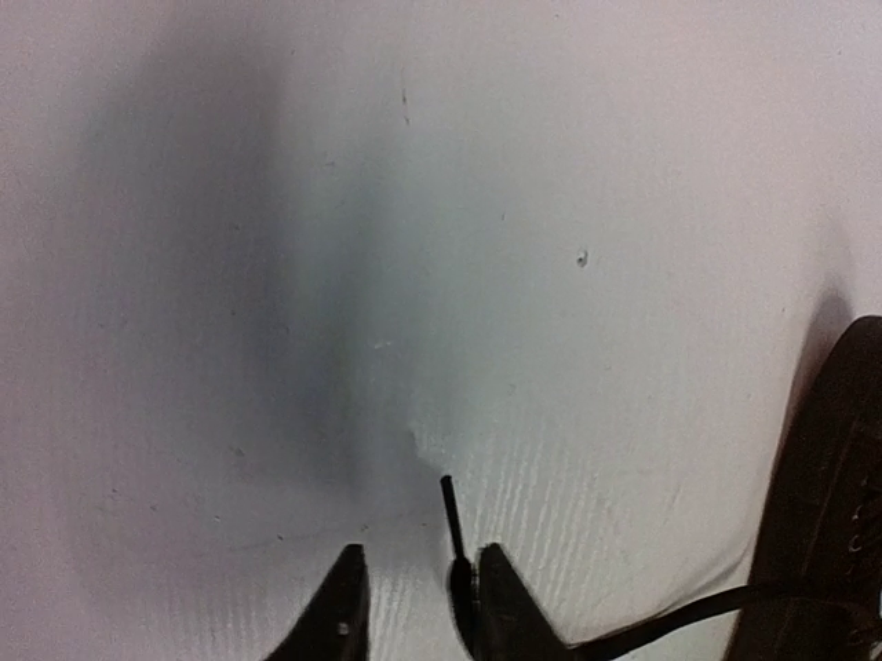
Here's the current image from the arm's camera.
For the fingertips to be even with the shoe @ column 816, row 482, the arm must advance 3.5cm.
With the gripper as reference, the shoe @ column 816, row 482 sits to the right.
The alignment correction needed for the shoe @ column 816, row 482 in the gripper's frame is 15.7cm to the right and 3.1cm down.
